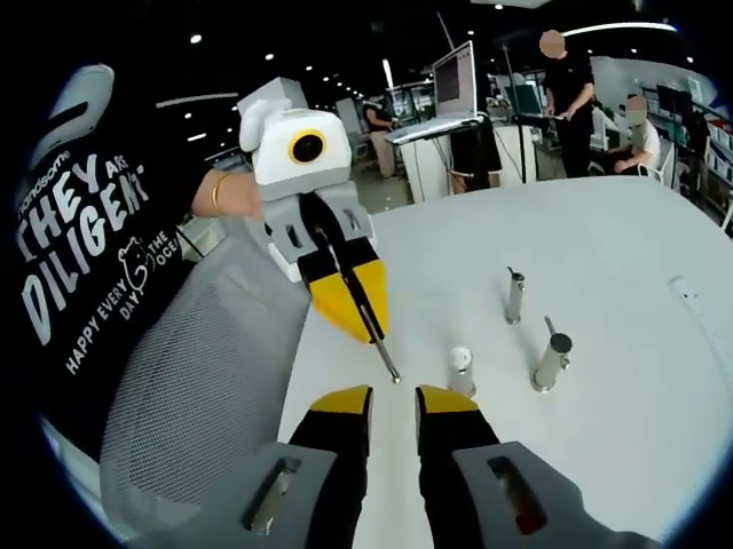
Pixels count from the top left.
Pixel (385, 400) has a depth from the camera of twenty-two centimetres.
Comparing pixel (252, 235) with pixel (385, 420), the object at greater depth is pixel (252, 235).
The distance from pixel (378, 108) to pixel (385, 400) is three hundred fifty-nine centimetres.
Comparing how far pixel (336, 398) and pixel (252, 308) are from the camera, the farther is pixel (252, 308).
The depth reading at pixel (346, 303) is fourteen centimetres.
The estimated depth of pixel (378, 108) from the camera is two hundred seventy-seven centimetres.
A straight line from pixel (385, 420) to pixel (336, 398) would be fourteen centimetres long.
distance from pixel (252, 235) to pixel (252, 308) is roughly fourteen centimetres
